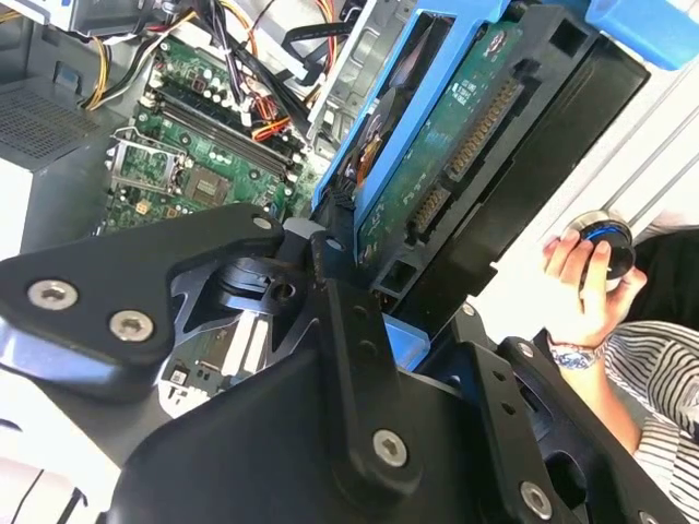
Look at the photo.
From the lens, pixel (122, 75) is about 406 millimetres away.
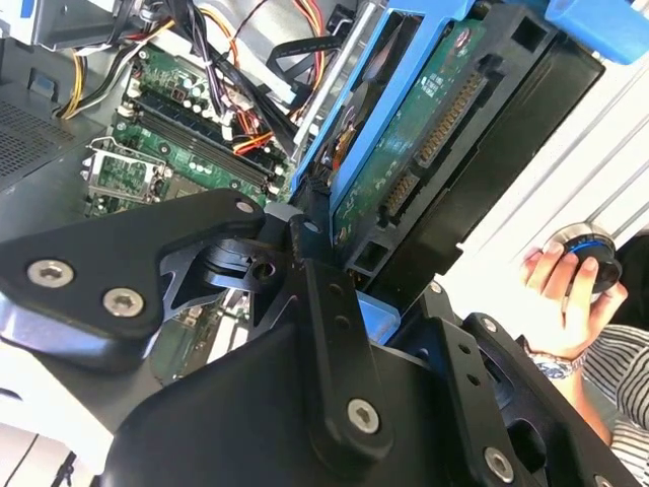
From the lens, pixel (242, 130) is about 327 millimetres away.
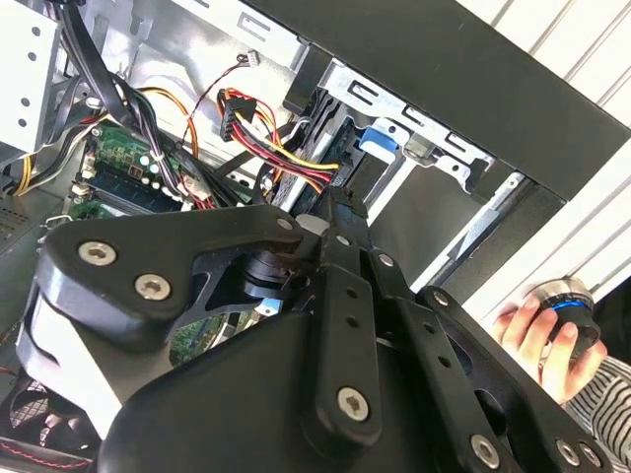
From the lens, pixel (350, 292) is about 92 millimetres away.
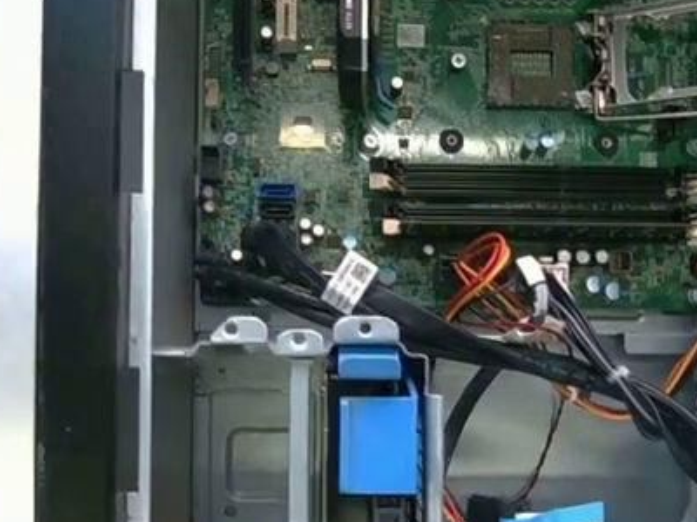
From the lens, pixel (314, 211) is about 333 millimetres away.
